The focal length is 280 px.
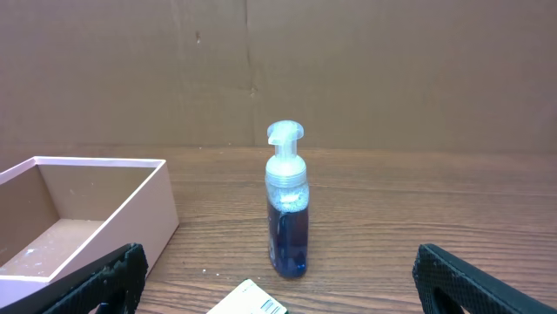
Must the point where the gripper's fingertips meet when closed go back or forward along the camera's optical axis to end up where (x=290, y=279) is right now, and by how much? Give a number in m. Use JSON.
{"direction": "forward", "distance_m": 0.219}

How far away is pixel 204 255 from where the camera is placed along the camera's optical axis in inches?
13.67

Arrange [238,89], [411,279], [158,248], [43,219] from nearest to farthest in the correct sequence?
[411,279], [158,248], [43,219], [238,89]

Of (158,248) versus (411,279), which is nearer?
(411,279)

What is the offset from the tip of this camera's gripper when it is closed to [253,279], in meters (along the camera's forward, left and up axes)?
(0.220, 0.025, -0.103)

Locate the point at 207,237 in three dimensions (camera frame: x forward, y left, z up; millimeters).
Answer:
(378, 92, -110)

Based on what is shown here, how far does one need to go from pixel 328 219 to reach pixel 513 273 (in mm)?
216

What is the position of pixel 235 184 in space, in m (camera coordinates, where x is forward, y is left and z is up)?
(0.499, 0.071, -0.050)

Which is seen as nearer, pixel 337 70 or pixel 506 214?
pixel 506 214

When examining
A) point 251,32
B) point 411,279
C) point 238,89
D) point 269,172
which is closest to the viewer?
point 269,172

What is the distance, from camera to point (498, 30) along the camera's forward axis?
482 millimetres

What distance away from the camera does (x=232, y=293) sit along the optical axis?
0.895 ft

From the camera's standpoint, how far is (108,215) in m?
0.41

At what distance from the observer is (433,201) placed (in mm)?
444

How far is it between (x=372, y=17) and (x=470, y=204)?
35.0cm

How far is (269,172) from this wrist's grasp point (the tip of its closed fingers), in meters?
0.18

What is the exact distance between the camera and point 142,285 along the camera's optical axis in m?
0.10

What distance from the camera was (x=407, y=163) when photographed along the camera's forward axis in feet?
1.83

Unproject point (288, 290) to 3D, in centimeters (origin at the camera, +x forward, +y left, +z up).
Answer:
(30.1, -1.3, -14.3)

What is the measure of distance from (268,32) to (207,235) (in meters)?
0.38

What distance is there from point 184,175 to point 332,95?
0.33 metres

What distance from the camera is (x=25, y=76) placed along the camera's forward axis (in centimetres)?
62.0

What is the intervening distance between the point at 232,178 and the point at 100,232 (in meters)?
0.29

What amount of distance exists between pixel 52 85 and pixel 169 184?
482mm

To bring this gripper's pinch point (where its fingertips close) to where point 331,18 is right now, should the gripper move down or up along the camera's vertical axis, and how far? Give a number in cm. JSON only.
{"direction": "up", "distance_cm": 28.0}

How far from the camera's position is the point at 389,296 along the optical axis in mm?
292

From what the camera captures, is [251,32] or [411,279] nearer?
[411,279]
